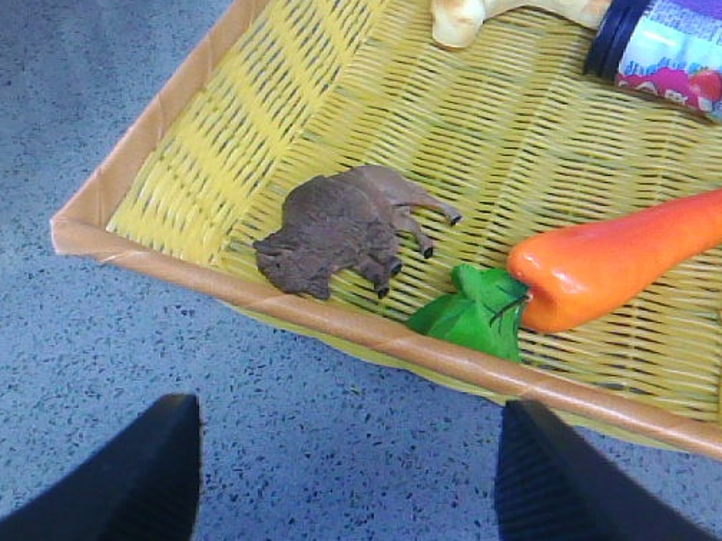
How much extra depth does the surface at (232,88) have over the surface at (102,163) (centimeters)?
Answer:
The depth of the surface at (232,88) exceeds that of the surface at (102,163) by 5 centimetres.
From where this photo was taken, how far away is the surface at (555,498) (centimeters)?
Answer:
The distance between the lens and the surface at (555,498) is 9 centimetres.
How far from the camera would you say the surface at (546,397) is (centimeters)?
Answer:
The camera sees the surface at (546,397) at a depth of 21 centimetres.
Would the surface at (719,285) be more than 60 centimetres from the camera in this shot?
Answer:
nope
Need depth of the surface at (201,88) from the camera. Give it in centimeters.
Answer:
As far as I can tell, the surface at (201,88) is 30 centimetres from the camera.
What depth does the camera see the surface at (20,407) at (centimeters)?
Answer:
Looking through the camera, the surface at (20,407) is about 29 centimetres away.
